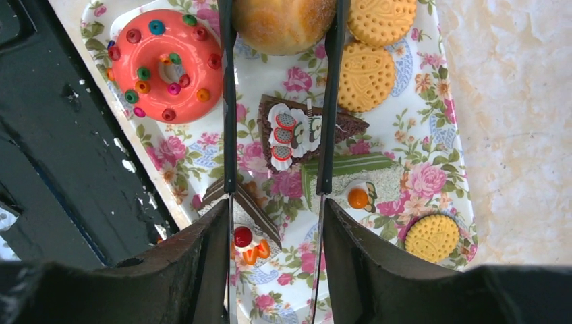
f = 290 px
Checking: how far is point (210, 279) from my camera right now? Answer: It's 0.092 metres away.
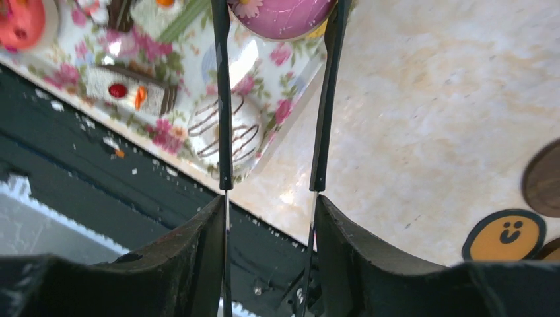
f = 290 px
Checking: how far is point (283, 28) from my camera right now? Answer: It's 0.147 metres away.
